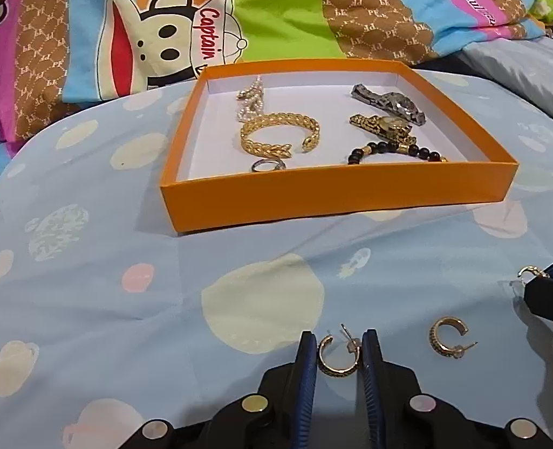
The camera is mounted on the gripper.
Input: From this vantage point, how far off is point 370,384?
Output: Roughly 3.4 inches.
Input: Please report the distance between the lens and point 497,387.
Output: Around 4.0 inches.
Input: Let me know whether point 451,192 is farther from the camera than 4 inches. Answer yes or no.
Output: yes
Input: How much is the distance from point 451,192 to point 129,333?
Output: About 7.4 inches apart.
